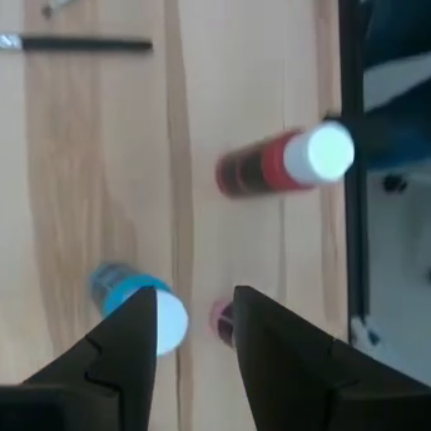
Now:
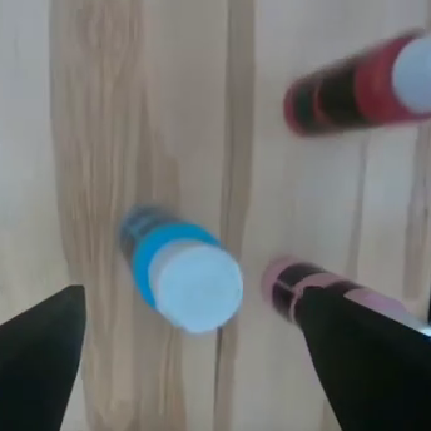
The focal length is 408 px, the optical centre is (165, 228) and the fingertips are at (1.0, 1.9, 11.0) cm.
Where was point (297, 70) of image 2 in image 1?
[224, 146]
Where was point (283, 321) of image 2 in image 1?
[230, 349]
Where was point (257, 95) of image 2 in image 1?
[194, 167]
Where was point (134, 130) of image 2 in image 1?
[98, 201]
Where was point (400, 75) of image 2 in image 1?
[288, 160]
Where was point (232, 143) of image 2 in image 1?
[177, 206]
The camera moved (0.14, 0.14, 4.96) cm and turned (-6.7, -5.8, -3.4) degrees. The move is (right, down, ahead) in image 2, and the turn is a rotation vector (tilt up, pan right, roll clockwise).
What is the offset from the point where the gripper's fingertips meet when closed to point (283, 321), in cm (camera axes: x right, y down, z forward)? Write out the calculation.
Match in image 1: (230, 349)
Lens distortion: small
With the camera's turn undone = (230, 349) rotated by (6.7, 5.8, 3.4) degrees = (265, 305)
Disparity in x = 265 − 283 = -18 px
Pixels from centre = 265 − 165 = 100 px
Depth = (focal length × move right − pixels from centre × move ahead) / disparity = (408 × 0.14 − 100 × 4.96) / (-18) = (57.12 − 496) / (-18) = -438.88 / (-18) = 24.4 cm
Right of the camera = (x − centre x) × depth / focal length = (283 − 165) × 24.4 / 408 = 7.1 cm
Down from the camera = (y − centre y) × depth / focal length = (321 − 228) × 24.4 / 408 = 5.6 cm
Offset = (right, down, depth) − fingertips = (7.1, 5.6, 24.4) − (1.0, 1.9, 11.0) = (6.1, 3.7, 13.4) cm
Between the fingers? no
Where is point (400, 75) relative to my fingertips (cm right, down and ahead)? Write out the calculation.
Match in image 1: (288, 160)
Lens distortion: small
With the camera's turn undone = (288, 160) rotated by (6.7, 5.8, 3.4) degrees = (344, 115)
Disparity in x = 344 − 400 = -56 px
Pixels from centre = 344 − 165 = 179 px
Depth = (focal length × move right − pixels from centre × move ahead) / disparity = (408 × 0.14 − 179 × 4.96) / (-56) = (57.12 − 887.84) / (-56) = -830.72 / (-56) = 14.8 cm
Right of the camera = (x − centre x) × depth / focal length = (400 − 165) × 14.8 / 408 = 8.5 cm
Down from the camera = (y − centre y) × depth / focal length = (75 − 228) × 14.8 / 408 = -5.5 cm
Offset = (right, down, depth) − fingertips = (8.5, -5.5, 14.8) − (1.0, 1.9, 11.0) = (7.5, -7.4, 3.8) cm
Between the fingers? no
